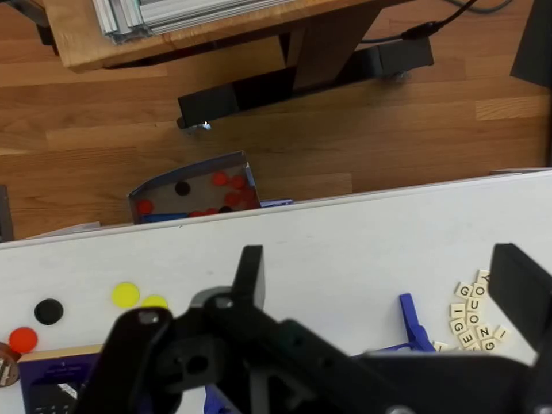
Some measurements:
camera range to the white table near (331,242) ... 54 centimeters
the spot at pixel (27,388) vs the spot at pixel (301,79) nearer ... the spot at pixel (27,388)
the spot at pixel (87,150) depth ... 118 centimeters
